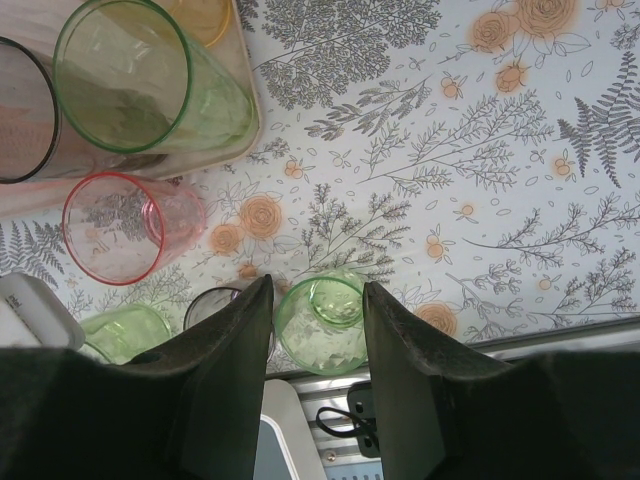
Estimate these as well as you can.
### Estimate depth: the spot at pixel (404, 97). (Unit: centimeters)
32.2

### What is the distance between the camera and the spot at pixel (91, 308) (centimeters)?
40.3

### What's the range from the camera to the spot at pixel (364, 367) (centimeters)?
36.3

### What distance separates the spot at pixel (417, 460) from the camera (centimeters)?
7.2

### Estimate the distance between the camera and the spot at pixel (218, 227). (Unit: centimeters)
36.7

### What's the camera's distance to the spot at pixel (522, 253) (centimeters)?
32.4

